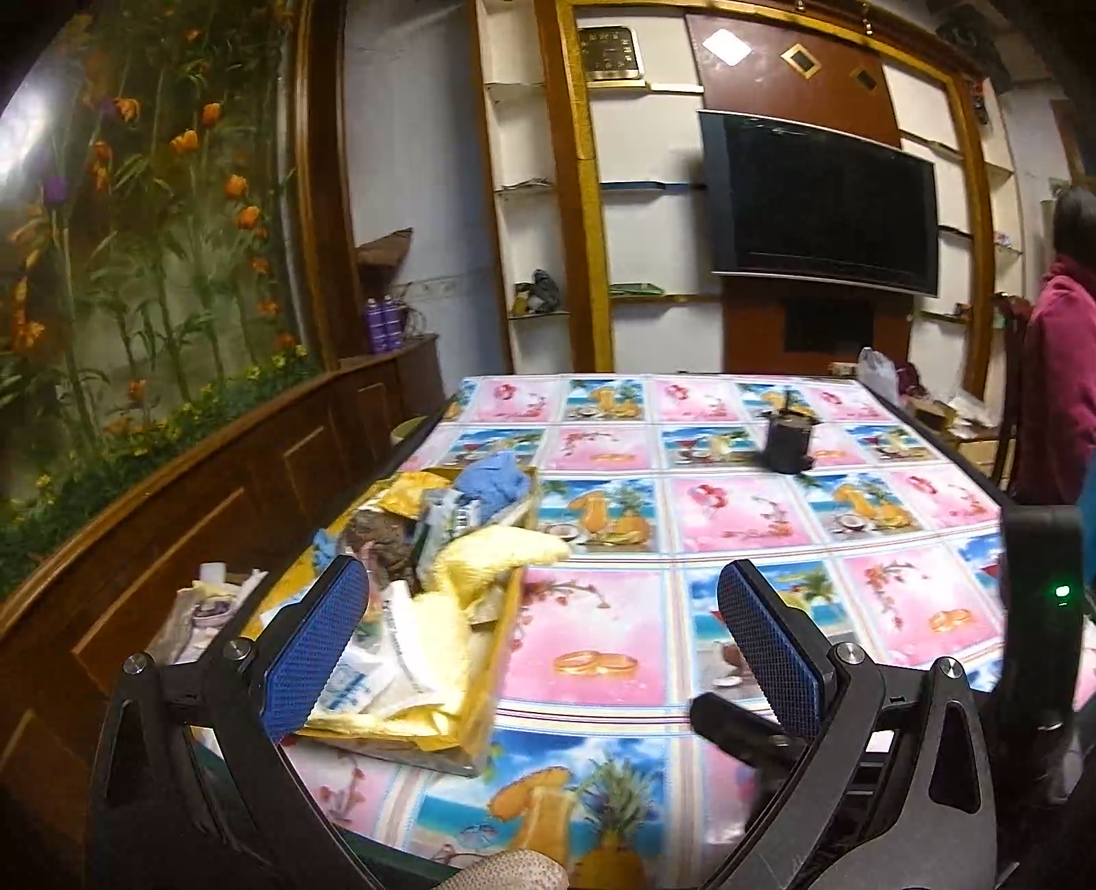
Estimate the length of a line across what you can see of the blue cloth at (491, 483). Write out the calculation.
Physical span ≈ 5.2 cm
Opposite edges: (471, 496), (518, 467)
Apparent span = √((518 − 471)² + (496 − 467)²) = 55 px
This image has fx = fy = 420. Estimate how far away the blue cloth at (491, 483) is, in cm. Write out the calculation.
Depth = focal length × physical span / apparent span = 420 × 5.2 / 55 = 39.7 cm
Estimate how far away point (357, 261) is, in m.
1.43
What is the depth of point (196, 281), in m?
0.79
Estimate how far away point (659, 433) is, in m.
0.56
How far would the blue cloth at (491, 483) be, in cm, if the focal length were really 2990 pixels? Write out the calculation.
Depth = focal length × physical span / apparent span = 2990 × 5.2 / 55 = 282.7 cm
